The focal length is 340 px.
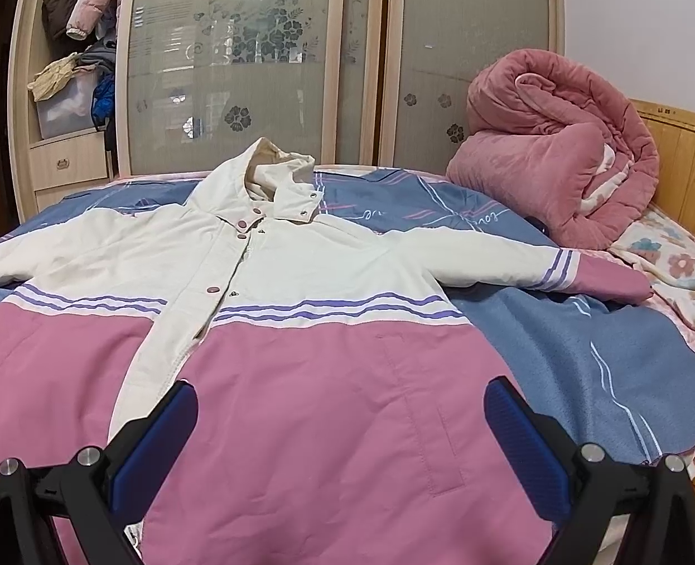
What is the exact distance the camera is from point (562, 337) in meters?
0.297

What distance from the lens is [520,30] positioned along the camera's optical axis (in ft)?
3.477

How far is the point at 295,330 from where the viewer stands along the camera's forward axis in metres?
0.297

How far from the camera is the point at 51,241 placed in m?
0.370

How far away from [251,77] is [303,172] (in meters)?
0.651

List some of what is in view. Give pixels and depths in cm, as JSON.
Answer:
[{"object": "rolled pink quilt", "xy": [554, 144], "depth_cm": 69.6}]

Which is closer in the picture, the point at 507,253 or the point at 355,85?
the point at 507,253

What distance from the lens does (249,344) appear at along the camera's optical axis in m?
0.274

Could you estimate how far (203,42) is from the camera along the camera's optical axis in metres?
0.915

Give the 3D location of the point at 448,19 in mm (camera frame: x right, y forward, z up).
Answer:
(402, 1015, 1035)

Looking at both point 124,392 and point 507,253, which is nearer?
point 124,392

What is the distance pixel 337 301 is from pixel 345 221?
0.270 m

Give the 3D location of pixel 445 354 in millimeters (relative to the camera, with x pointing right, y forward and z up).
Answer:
(84, 280, -61)

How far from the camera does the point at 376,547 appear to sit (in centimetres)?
14.8

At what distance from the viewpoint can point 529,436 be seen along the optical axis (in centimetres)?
7.5

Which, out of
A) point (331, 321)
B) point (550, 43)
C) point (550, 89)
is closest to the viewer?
point (331, 321)

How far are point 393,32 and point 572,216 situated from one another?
3.020 ft

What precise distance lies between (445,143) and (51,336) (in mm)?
1392
